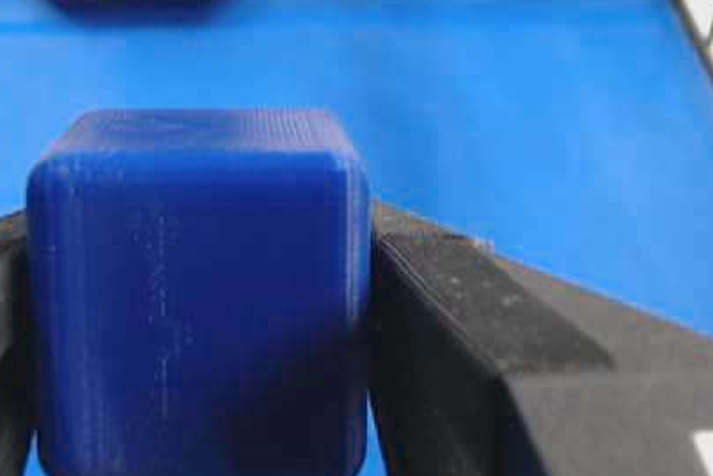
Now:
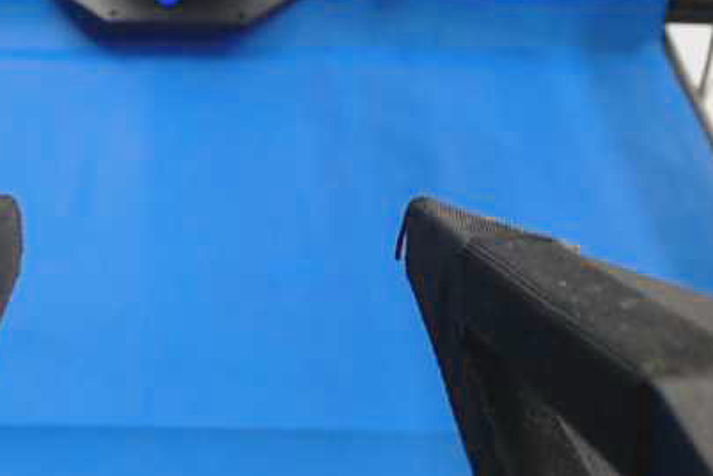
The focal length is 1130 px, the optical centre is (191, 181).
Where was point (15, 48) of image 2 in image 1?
out of view
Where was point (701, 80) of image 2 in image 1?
[710, 32]
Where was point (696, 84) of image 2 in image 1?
[705, 36]
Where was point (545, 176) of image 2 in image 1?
[546, 145]
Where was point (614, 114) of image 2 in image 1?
[618, 74]
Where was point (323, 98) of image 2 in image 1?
[307, 67]
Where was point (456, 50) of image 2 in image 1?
[449, 9]
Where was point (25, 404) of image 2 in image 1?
out of view
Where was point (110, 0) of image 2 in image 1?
out of view
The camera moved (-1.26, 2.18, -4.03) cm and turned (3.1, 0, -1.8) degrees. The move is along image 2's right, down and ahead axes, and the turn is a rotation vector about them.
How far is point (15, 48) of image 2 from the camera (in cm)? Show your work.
Same point in image 1: out of view, so can't triangulate
Depth by eye: about 68.2 cm
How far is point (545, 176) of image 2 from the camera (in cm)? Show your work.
Same point in image 1: (546, 145)
Lens distortion: small
With the camera's turn undone = (546, 145) rotated by (-3.1, 0, 1.8) degrees = (546, 217)
Disparity in y = 217 - 176 = 41 px
Pixels from centre = 217 - 181 = 36 px
Depth = (focal length * move down - pixels from centre * move ahead) / disparity = (1130 * 2.18 - 36 * (-4.03)) / 41 = (2463.4 - (-145.08)) / 41 = 2608.48 / 41 = 63.6 cm
